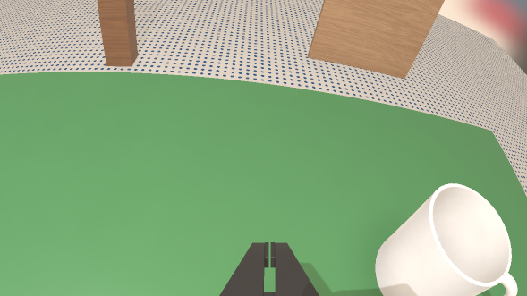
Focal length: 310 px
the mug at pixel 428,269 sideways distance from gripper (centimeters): right 10.7
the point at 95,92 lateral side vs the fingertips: left
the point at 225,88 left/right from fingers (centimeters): left 5.3
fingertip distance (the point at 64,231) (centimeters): 17.7
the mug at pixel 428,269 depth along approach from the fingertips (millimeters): 8
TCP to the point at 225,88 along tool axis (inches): 9.1
